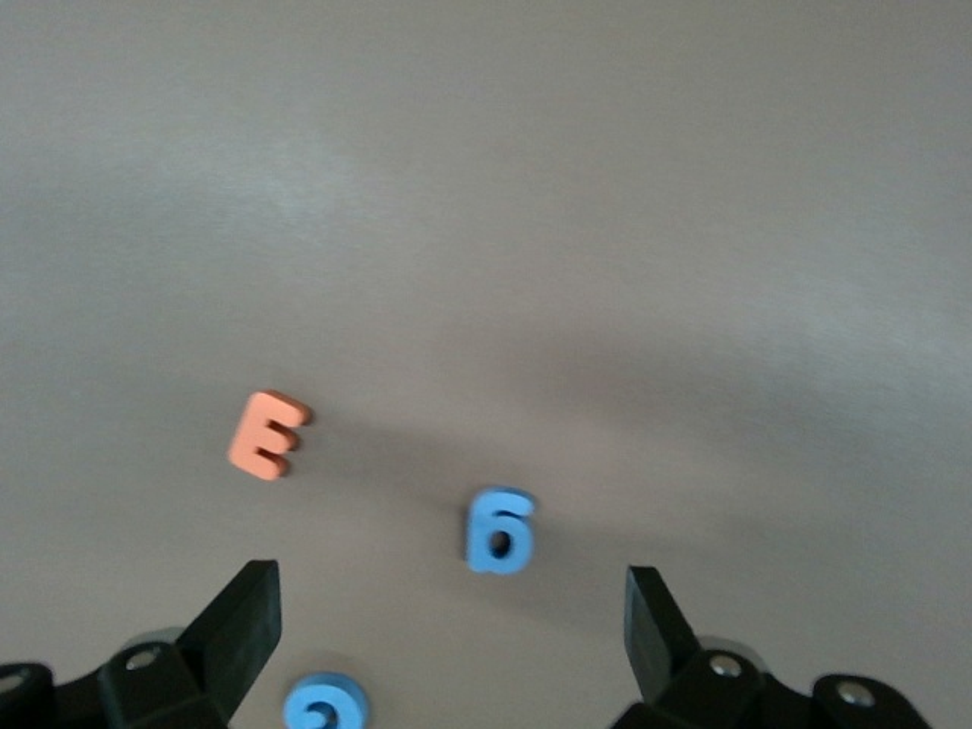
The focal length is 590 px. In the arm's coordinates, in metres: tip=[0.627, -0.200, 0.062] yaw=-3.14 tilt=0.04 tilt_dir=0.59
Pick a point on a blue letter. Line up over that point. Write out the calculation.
Blue letter: at (497, 532)
Going straight down, the gripper lands at: (469, 517)
Offset right in the image ≈ 0.010 m
Offset up in the image ≈ -0.009 m
Image right, in the arm's axes = (cos(yaw), sin(yaw)) = (cos(-3.14), sin(-3.14)) = (-1.000, -0.002)
Image up, in the arm's axes = (-sin(yaw), cos(yaw)) = (0.002, -1.000)
Move = offset right · image right + offset up · image up = 0.010 · (-1.000, -0.002) + (-0.009) · (0.002, -1.000) = (-0.010, 0.009) m
Goal = tip + move = (0.627, -0.200) + (-0.010, 0.009) = (0.617, -0.191) m
Length of the move = √((-0.010)² + 0.009²) = 0.013 m
Lined up already (within 0.02 m)? 0.013 < 0.02, so yes
